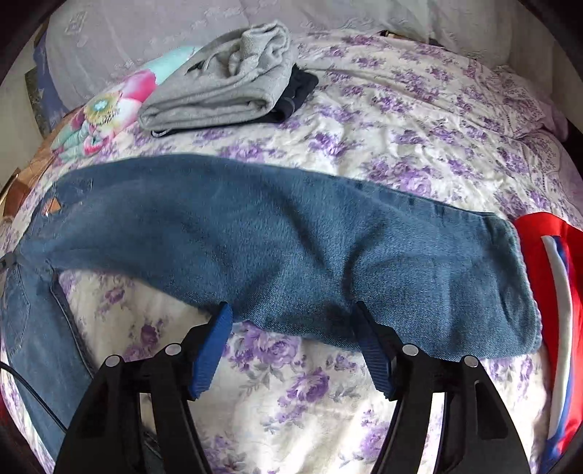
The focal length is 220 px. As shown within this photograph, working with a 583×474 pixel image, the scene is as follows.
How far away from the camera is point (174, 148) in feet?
0.806

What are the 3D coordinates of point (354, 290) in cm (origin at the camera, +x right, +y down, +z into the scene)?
(3.4, 2.3, 11.8)

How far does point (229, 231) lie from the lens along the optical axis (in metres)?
0.136

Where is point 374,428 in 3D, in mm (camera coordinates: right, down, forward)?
(40, 87, 78)

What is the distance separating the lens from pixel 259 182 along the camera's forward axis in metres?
0.150

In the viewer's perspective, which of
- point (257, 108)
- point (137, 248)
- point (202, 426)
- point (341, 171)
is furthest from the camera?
point (257, 108)

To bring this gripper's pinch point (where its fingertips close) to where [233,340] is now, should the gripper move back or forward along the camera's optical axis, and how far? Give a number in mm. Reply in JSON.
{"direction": "back", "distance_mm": 22}

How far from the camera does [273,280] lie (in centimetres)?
11.9

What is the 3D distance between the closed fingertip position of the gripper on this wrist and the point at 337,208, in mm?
69

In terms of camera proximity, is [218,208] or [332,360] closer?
[332,360]

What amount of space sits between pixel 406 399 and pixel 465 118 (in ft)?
1.379

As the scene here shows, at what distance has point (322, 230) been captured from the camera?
133 millimetres

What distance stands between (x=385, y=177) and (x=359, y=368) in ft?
0.492

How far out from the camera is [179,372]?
0.207 ft

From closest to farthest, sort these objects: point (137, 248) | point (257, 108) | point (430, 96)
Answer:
1. point (137, 248)
2. point (257, 108)
3. point (430, 96)

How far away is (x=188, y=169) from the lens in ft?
0.534

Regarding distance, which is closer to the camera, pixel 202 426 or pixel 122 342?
pixel 202 426

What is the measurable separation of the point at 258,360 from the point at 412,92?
44.0cm

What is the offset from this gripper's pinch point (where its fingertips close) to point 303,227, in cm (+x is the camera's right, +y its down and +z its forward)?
(0.5, -4.9, 0.6)

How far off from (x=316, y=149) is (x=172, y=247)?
15.7 cm

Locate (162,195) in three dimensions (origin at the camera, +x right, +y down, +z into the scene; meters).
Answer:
(-0.104, -0.042, 0.154)

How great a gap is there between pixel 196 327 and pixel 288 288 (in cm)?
5.2

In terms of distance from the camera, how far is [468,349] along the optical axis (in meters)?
0.090

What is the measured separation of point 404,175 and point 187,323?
0.660 feet

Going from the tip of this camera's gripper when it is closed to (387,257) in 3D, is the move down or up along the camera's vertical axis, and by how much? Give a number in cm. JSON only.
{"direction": "up", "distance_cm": 3.1}

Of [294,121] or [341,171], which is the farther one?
[294,121]

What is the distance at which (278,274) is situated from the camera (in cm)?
12.1
